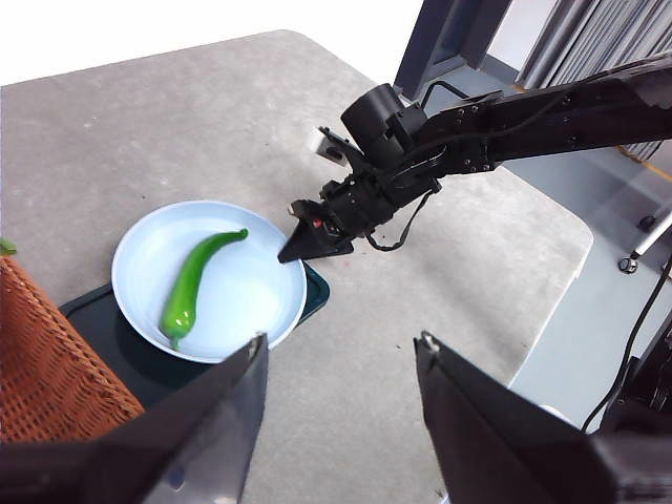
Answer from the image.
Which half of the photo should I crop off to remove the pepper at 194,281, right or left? Left
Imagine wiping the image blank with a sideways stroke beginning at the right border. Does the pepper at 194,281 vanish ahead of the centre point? No
